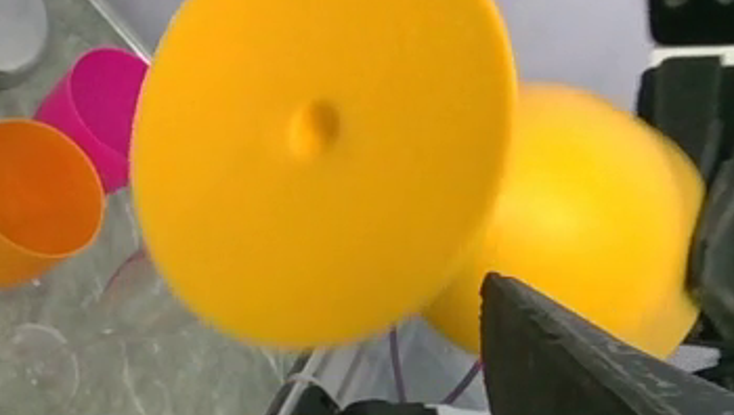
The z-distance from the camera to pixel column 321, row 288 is 151 mm.
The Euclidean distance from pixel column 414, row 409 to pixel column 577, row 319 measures 543 mm.
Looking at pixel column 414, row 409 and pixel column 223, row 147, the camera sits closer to pixel column 223, row 147.
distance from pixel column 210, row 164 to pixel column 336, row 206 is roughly 25 mm
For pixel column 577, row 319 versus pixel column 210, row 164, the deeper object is pixel column 210, row 164.
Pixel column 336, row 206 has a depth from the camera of 152 mm.
